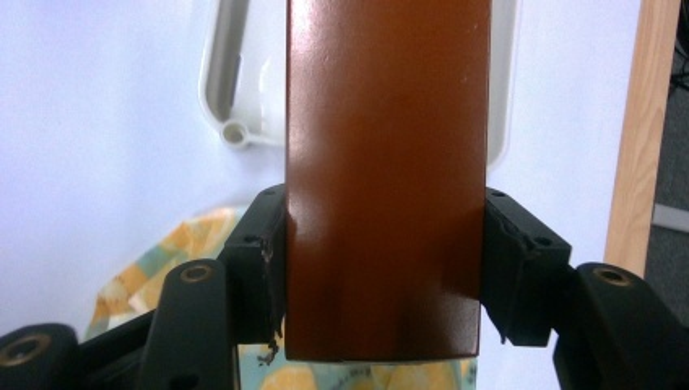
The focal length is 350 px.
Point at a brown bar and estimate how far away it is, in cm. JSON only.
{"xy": [389, 67], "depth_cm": 7.7}
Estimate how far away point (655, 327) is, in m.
0.05
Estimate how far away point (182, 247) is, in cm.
22.4
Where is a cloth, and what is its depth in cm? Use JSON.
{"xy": [130, 296], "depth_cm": 21.6}
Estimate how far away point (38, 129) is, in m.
0.21
